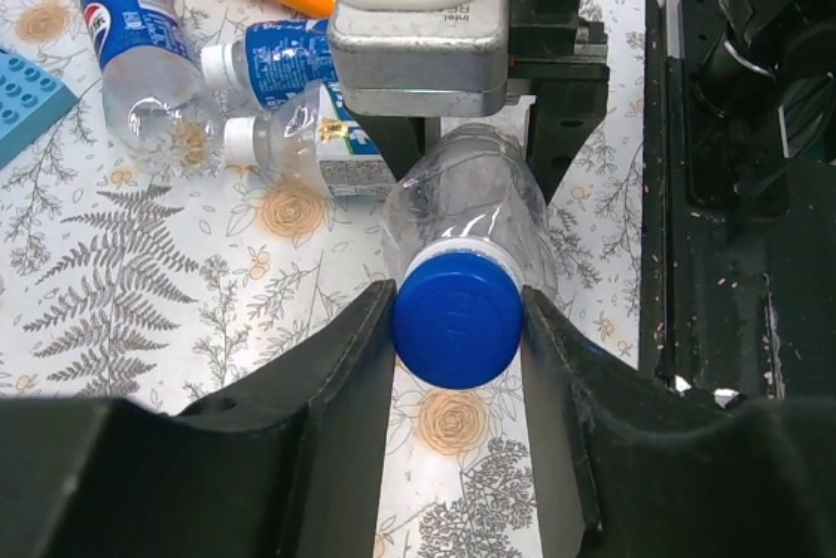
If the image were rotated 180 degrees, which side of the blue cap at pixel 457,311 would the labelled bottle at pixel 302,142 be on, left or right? Right
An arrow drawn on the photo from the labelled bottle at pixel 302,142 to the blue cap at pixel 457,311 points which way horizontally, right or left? Right
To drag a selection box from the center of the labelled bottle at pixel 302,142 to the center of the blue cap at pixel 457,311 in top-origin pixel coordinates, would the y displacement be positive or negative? Positive
